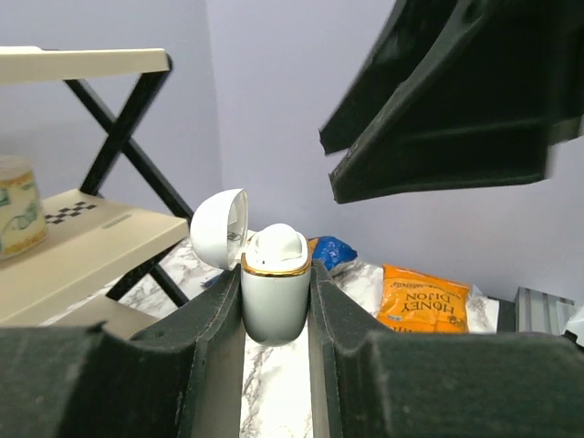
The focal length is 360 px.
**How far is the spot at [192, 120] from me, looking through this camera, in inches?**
About 33.5 in.

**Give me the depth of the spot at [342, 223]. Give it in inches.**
About 33.5 in.

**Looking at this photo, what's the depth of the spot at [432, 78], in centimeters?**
About 12.3 cm.

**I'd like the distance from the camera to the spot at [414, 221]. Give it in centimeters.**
About 75.9 cm.

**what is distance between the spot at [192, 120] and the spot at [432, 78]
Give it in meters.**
About 0.806 m.

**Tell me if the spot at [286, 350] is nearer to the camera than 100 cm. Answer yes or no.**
Yes.

